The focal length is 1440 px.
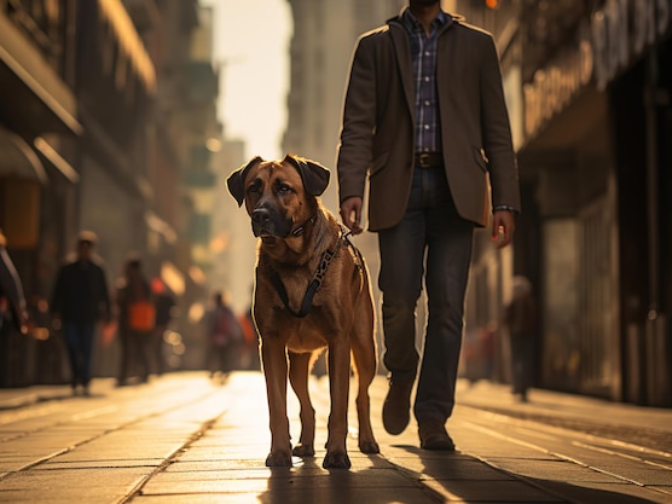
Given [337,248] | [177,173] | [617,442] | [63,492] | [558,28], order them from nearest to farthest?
1. [63,492]
2. [337,248]
3. [617,442]
4. [558,28]
5. [177,173]

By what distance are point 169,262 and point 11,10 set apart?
42550 mm

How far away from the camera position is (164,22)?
60.6 meters

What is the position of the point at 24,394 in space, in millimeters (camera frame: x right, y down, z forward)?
(-3773, 1729, 17394)

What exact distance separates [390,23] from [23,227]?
15330 mm

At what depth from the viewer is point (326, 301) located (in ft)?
19.9

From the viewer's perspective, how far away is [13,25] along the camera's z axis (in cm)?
1987

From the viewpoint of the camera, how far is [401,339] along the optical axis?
23.4ft

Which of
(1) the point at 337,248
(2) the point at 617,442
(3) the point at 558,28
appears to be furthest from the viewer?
(3) the point at 558,28

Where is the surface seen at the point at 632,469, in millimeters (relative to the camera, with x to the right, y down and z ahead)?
(1306, 958, 6334)

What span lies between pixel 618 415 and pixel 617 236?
4.16 metres

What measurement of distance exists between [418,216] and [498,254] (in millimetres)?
23522

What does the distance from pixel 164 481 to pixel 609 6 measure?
1223 cm

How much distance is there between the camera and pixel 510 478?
5.65m

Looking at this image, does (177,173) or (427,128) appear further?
(177,173)

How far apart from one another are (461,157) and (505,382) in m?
21.6

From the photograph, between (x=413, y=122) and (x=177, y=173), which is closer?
(x=413, y=122)

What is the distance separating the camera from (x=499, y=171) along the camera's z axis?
7.32 metres

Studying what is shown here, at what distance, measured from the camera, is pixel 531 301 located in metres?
20.0

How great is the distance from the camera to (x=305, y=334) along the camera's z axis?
20.2 ft

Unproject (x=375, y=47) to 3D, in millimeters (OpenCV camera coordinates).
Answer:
(199, -1033, 7271)

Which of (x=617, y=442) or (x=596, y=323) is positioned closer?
(x=617, y=442)

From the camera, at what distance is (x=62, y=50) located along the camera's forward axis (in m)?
25.4
